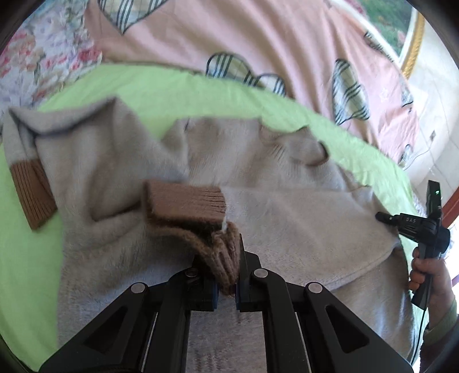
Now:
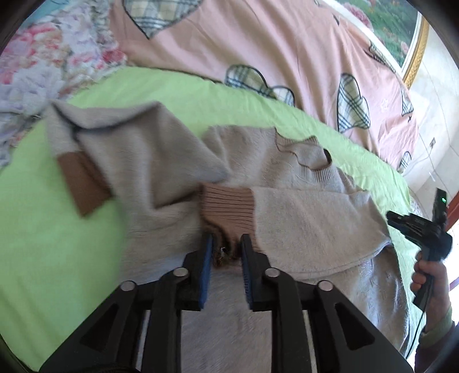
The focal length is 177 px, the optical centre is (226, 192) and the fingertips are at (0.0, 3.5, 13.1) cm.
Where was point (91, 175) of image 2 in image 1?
[43, 184]
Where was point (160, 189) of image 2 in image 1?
[105, 197]
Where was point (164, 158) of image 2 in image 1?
[117, 160]
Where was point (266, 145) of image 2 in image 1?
[246, 138]
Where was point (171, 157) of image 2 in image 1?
[122, 158]
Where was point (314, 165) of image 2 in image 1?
[308, 160]
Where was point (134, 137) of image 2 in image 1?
[86, 138]
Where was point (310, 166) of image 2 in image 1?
[303, 162]
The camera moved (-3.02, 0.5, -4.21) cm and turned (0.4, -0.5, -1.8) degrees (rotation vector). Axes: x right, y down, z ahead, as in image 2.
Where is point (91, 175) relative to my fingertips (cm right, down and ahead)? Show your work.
Same point in image 1: (43, 184)
Lens distortion: too large to triangulate
Estimated depth: about 13.1 cm
Right of the camera: about -12.7 cm
Down from the camera: about -1.5 cm
From the fingertips = (right, down, depth) - fingertips = (-12.7, -1.5, 13.1) - (0.0, 3.5, 13.1) = (-12.7, -5.0, 0.0) cm
Is that point where the fingertips would close? no
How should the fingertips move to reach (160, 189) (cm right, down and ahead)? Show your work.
Same point in image 1: (105, 197)
Lens distortion: too large to triangulate
Estimated depth: about 14.5 cm
Right of the camera: about -5.7 cm
Down from the camera: about -0.2 cm
From the fingertips = (right, down, depth) - fingertips = (-5.7, -0.2, 14.5) - (0.0, 3.5, 13.1) = (-5.7, -3.7, 1.4) cm
Is that point where the fingertips would close? no
